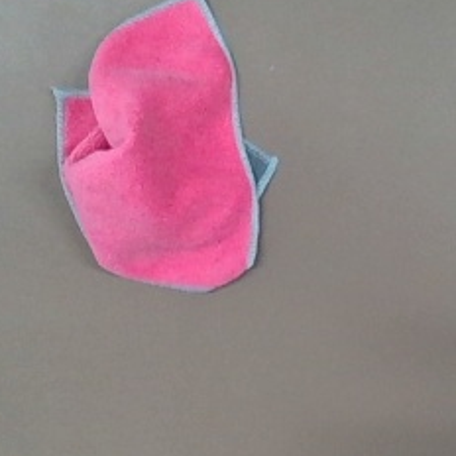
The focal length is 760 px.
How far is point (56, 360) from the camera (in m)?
0.585
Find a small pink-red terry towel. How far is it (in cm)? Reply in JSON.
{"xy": [162, 177], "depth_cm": 52.1}
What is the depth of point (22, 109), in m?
0.542
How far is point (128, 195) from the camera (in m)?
0.521
